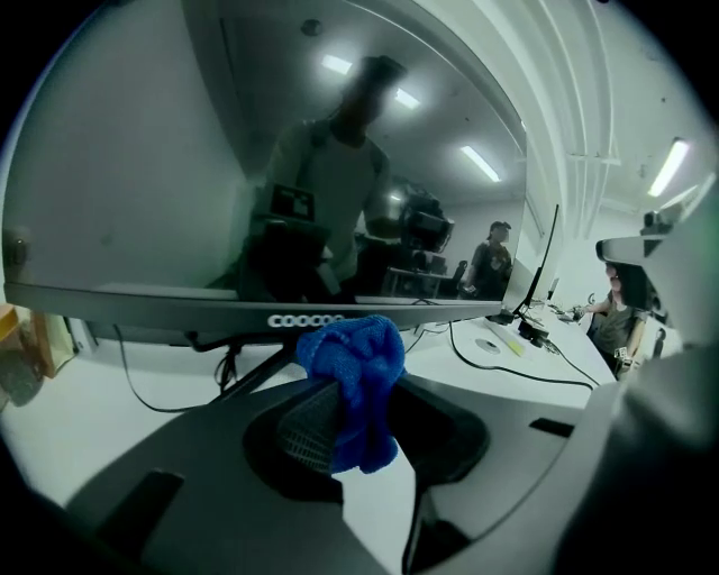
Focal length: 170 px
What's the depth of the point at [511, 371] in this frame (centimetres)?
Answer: 28 cm
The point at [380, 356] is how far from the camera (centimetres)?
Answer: 10 cm
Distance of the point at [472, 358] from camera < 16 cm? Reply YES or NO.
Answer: NO
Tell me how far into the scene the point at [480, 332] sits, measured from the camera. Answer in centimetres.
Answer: 43 cm
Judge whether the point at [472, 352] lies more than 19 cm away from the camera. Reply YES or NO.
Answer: YES
